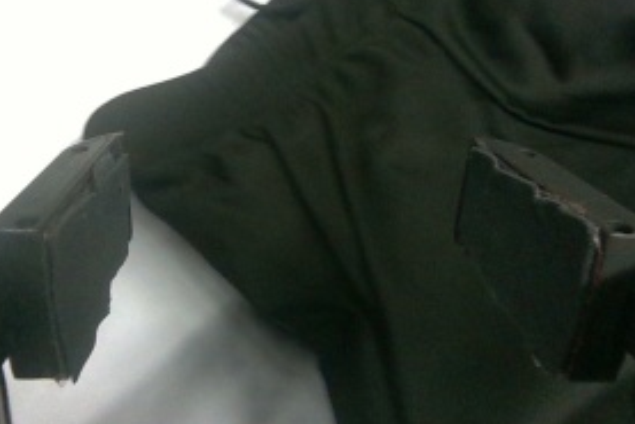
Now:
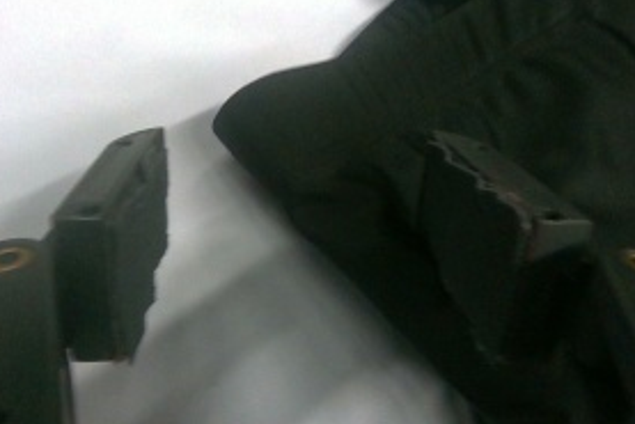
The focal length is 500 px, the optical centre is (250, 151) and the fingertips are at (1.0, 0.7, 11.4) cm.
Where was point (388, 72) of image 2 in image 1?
[236, 77]
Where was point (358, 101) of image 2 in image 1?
[210, 105]
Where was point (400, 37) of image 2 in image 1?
[247, 50]
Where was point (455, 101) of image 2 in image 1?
[291, 95]
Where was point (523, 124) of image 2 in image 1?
[350, 108]
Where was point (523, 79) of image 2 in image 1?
[349, 71]
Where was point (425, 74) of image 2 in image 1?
[267, 77]
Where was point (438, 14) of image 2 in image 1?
[281, 26]
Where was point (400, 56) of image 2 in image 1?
[247, 63]
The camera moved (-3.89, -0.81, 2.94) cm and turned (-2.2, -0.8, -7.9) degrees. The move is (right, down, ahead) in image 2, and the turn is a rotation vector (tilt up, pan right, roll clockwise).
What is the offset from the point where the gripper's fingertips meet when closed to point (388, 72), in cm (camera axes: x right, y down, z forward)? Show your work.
In image 1: (236, 77)
Lens distortion: small
Corrected for the turn = (236, 77) rotated by (2.2, 0.8, 7.9) degrees = (255, 57)
Parallax in x = 255 - 388 = -133 px
Pixels from centre = 255 - 250 = 5 px
Depth = (focal length * move right - pixels from centre * move ahead) / parallax = (500 * (-3.89) - 5 * 2.94) / (-133) = (-1945 - 14.7) / (-133) = -1959.7 / (-133) = 14.7 cm
Right of the camera = (x - centre x) * depth / focal length = (388 - 250) * 14.7 / 500 = 4.1 cm
Down from the camera = (y - centre y) * depth / focal length = (72 - 151) * 14.7 / 500 = -2.3 cm
From the fingertips = (right, down, depth) - fingertips = (4.1, -2.3, 14.7) - (1.0, 0.7, 11.4) = (3.1, -3.0, 3.3) cm
Would closing now pinch that exact spot? no
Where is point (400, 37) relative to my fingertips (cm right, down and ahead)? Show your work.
In image 1: (247, 50)
Lens distortion: small
Corrected for the turn = (247, 50) rotated by (2.2, 0.8, 7.9) degrees = (269, 31)
Parallax in x = 269 - 400 = -131 px
Pixels from centre = 269 - 250 = 19 px
Depth = (focal length * move right - pixels from centre * move ahead) / parallax = (500 * (-3.89) - 19 * 2.94) / (-131) = (-1945 - 55.86) / (-131) = -2000.86 / (-131) = 15.3 cm
Right of the camera = (x - centre x) * depth / focal length = (400 - 250) * 15.3 / 500 = 4.6 cm
Down from the camera = (y - centre y) * depth / focal length = (37 - 151) * 15.3 / 500 = -3.5 cm
From the fingertips = (right, down, depth) - fingertips = (4.6, -3.5, 15.3) - (1.0, 0.7, 11.4) = (3.6, -4.2, 3.9) cm
Would closing now pinch that exact spot? no
